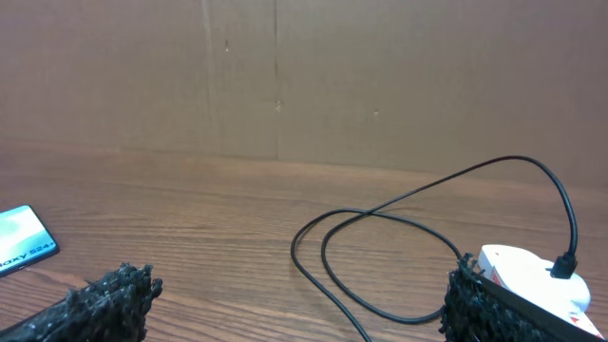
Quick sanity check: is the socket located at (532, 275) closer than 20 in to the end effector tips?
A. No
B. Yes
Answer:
B. Yes
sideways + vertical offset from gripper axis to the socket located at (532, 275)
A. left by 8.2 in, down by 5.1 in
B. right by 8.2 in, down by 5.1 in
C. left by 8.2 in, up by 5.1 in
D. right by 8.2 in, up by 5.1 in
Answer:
B. right by 8.2 in, down by 5.1 in
